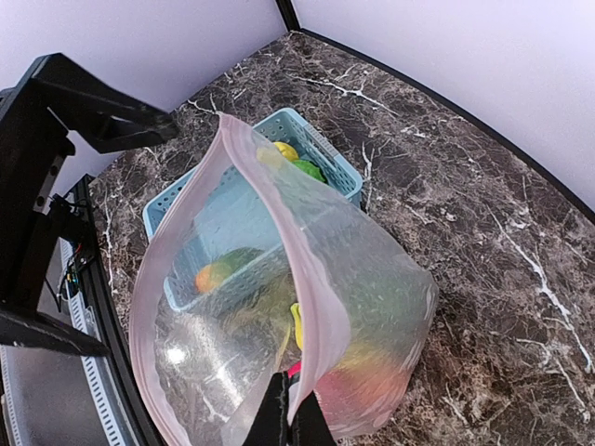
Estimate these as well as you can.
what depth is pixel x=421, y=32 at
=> 455 mm
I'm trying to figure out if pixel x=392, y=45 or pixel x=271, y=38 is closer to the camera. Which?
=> pixel x=392, y=45
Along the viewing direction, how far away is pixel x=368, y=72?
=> 593 mm
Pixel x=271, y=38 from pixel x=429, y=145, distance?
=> 598 mm
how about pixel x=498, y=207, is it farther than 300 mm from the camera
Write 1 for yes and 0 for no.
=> 1
